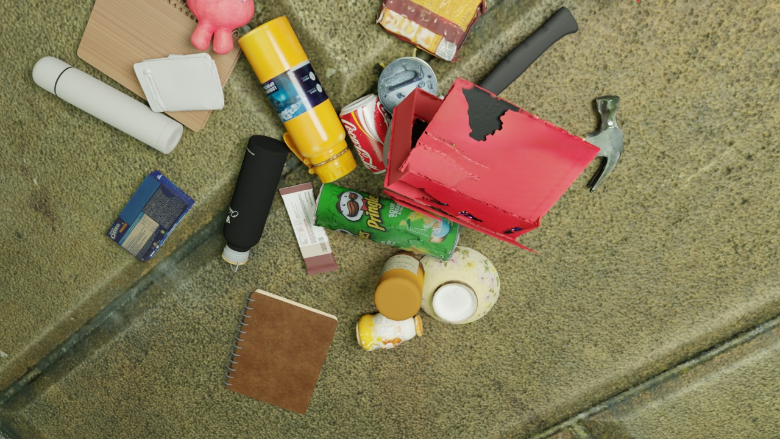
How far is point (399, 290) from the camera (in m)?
0.814
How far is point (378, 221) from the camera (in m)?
0.824
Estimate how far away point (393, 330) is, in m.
0.910
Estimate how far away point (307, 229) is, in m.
0.910
